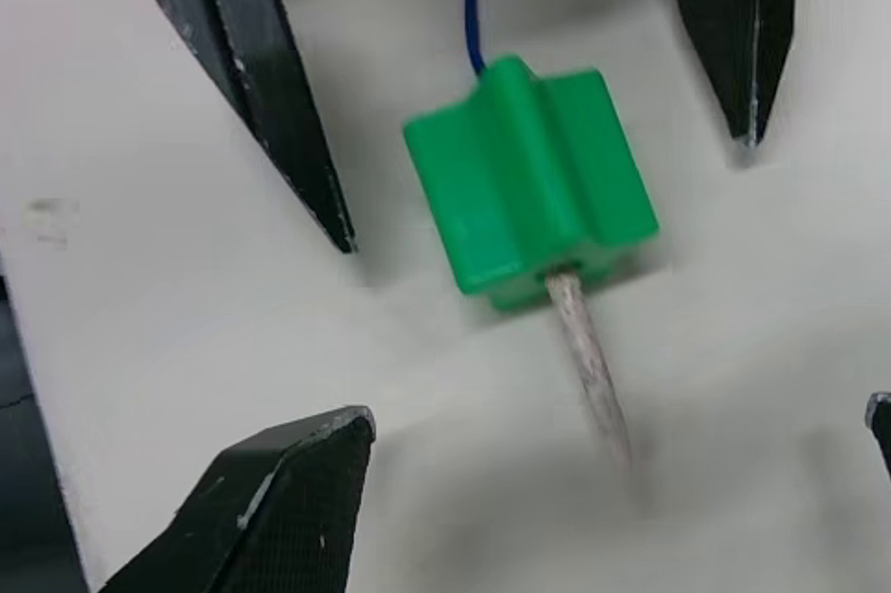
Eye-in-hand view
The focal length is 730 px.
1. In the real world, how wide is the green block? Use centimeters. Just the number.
3.3
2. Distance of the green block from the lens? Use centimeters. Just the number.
10.8
